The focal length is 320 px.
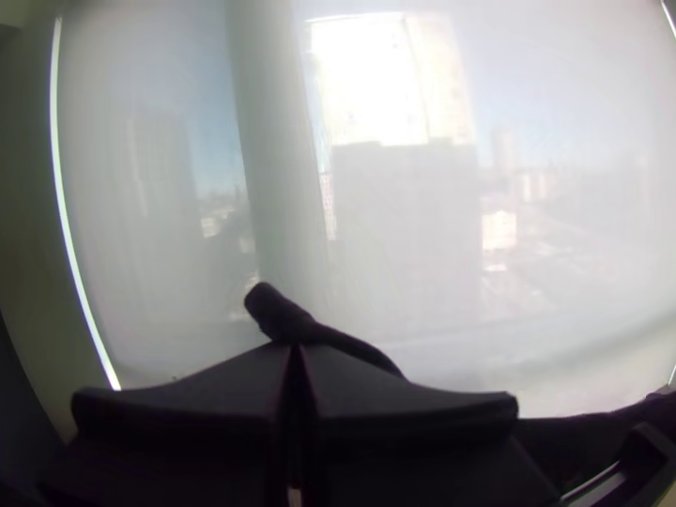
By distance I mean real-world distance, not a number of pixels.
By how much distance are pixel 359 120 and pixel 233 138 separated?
0.22 meters

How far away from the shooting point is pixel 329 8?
0.47 meters

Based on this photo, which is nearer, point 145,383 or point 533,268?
point 533,268

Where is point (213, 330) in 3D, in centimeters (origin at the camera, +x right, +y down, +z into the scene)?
(-24.7, 15.5, 60.3)

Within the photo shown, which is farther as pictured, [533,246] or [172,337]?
[172,337]

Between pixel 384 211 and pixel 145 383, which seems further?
pixel 145 383

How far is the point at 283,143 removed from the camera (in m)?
0.53

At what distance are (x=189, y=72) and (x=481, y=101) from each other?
543 mm

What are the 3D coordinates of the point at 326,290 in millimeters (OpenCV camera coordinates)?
(-21, 66, 577)

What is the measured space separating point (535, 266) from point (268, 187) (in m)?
0.53

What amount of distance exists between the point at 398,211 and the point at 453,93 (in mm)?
237

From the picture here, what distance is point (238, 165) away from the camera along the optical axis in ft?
1.76

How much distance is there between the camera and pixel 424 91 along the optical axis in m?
0.50

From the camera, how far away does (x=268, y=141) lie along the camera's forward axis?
528 mm

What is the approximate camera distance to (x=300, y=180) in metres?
0.54

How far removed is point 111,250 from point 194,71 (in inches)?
16.60

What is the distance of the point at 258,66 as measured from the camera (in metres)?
0.50

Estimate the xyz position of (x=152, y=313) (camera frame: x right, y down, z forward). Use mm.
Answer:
(-395, 129, 606)

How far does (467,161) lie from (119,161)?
679 mm

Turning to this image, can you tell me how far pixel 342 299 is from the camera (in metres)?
0.58

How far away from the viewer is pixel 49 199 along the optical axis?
0.57 metres
